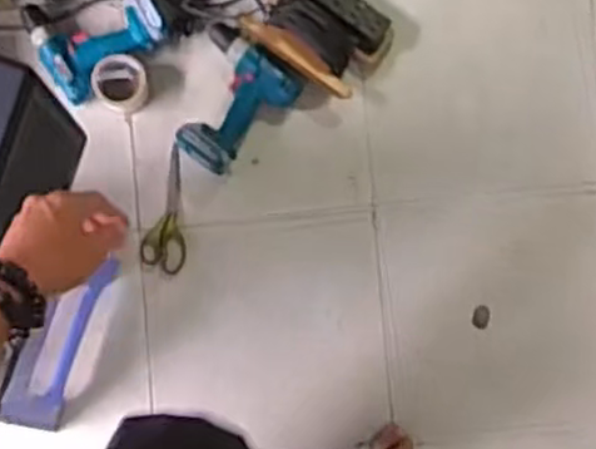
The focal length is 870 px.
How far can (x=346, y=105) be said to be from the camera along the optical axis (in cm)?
148.2

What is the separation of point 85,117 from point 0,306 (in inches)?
36.30

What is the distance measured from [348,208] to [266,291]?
0.639 feet

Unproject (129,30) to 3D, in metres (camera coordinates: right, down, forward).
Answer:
(-0.270, -0.307, 1.413)

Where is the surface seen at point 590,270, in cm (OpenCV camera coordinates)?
(48.7, 7.7, 146.1)

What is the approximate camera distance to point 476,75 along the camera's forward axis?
149.1cm

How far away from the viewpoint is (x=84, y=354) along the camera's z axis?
4.589 feet

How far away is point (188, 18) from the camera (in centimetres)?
145.0

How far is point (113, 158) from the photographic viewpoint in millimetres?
1428

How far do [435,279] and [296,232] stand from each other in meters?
0.24

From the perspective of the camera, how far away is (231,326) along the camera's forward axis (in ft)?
4.67

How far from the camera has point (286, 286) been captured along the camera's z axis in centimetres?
143.3

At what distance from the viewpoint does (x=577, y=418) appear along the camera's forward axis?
142.4 centimetres

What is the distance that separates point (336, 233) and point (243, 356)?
25.5 cm

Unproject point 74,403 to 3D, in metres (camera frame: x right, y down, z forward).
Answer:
(-0.362, 0.288, 1.380)

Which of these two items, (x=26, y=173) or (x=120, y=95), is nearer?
(x=26, y=173)

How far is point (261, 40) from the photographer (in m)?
1.45

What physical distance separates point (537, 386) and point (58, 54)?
3.135 feet

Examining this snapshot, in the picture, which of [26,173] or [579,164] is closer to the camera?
[26,173]

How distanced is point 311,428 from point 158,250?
1.259 ft

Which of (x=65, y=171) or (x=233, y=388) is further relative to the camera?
(x=233, y=388)
